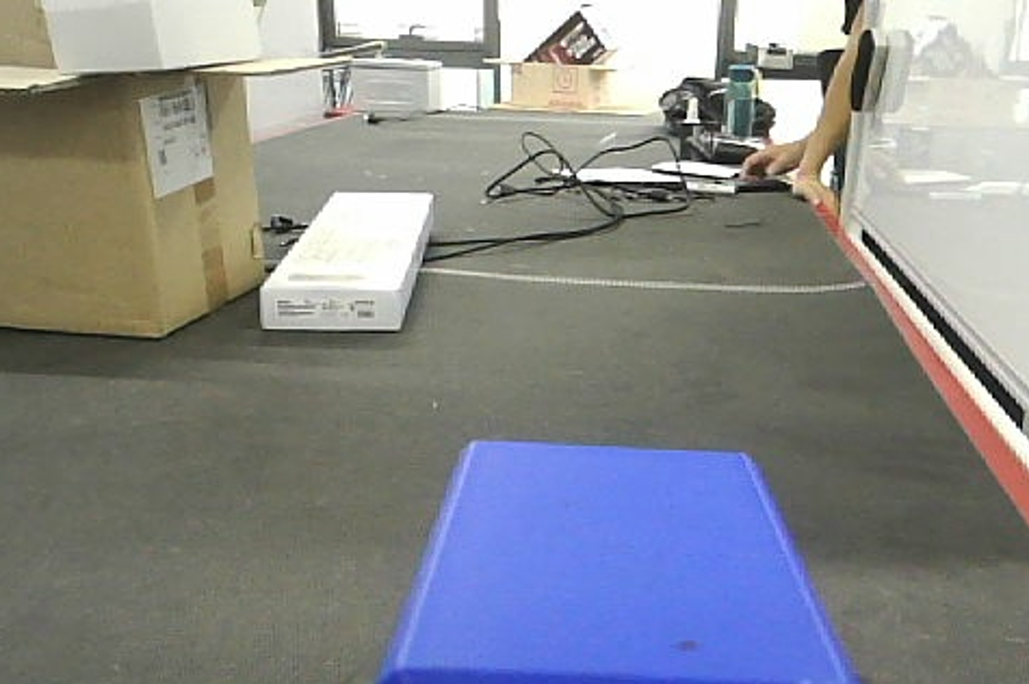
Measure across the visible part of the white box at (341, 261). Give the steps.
Physical size: about 15.1 cm
Opposite edges: (282, 261), (421, 261)
Size in pixels = 421 - 282 = 139 px
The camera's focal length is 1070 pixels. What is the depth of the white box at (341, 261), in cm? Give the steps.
Depth = focal length * physical size / size in pixels = 1070 * 15.1 / 139 = 116.2 cm
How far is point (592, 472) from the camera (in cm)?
15.5
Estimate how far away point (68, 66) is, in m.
0.892
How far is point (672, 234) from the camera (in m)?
1.637
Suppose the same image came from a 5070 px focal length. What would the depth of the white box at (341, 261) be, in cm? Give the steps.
Depth = focal length * physical size / size in pixels = 5070 * 15.1 / 139 = 550.8 cm
